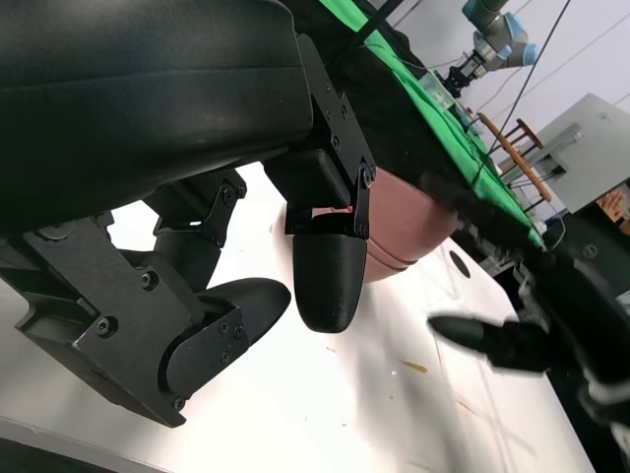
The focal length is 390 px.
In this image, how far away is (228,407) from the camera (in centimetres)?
19.9

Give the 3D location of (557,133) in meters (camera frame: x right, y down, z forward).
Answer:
(1.035, -0.450, 1.688)

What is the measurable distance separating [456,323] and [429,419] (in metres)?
0.110

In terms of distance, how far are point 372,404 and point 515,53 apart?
1.513 metres

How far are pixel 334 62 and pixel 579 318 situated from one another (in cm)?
86.6

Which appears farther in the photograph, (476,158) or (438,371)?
(476,158)

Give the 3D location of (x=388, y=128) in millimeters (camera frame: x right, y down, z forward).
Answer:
(177, -281, 1017)

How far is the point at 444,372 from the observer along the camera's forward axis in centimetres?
39.8

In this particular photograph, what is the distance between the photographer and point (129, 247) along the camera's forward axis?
214 mm

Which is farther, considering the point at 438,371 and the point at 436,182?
the point at 438,371

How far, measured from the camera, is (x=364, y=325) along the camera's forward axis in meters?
0.342

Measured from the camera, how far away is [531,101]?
2.225 metres

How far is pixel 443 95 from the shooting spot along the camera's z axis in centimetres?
111.2

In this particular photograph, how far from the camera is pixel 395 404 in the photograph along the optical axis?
0.304m

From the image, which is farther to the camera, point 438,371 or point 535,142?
point 535,142

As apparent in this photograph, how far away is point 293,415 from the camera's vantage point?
0.740 ft

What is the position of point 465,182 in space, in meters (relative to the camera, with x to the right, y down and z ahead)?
(0.395, -0.147, 1.064)

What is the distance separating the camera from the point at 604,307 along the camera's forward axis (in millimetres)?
228

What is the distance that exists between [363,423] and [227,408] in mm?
109

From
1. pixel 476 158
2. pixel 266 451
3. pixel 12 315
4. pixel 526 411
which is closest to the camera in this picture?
pixel 12 315

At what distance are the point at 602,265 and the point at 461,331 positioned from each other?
5.224 ft

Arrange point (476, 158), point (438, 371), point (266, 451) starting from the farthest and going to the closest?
point (476, 158) > point (438, 371) > point (266, 451)

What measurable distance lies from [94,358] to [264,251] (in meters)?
0.227
